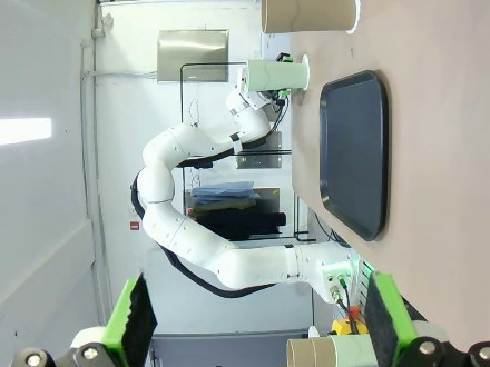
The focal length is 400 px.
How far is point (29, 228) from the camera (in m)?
2.701
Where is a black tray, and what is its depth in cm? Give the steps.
Position in the image: (353, 102)
Edges: (354, 75), (354, 230)
Size in pixels = 230 - 75 = 155 px
Physical size ~ 26.3 cm
Distance = focal length * physical size / size in pixels = 400 * 26.3 / 155 = 67.9 cm
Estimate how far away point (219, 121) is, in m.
4.407
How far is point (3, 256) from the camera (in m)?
2.269
